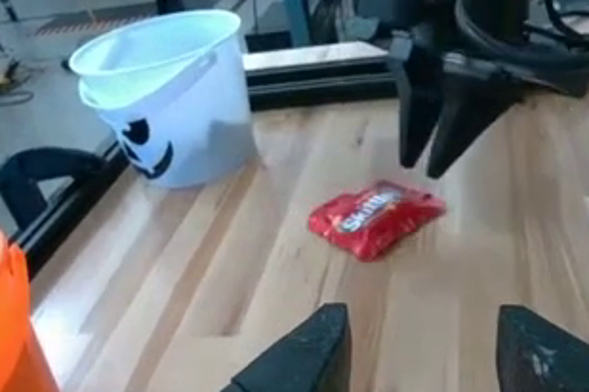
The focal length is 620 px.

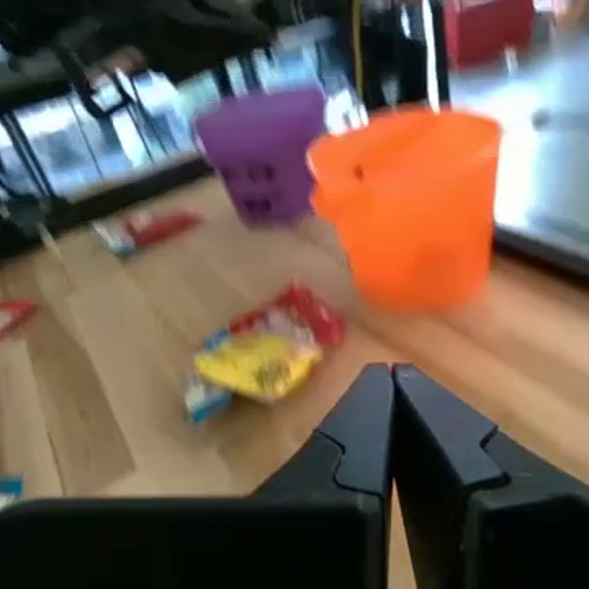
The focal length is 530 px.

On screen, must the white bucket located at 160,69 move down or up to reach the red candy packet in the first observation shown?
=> down
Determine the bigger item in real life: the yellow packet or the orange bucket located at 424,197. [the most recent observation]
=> the orange bucket
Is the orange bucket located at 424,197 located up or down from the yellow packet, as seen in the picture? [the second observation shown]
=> up
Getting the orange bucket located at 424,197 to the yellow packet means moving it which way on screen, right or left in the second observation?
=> left
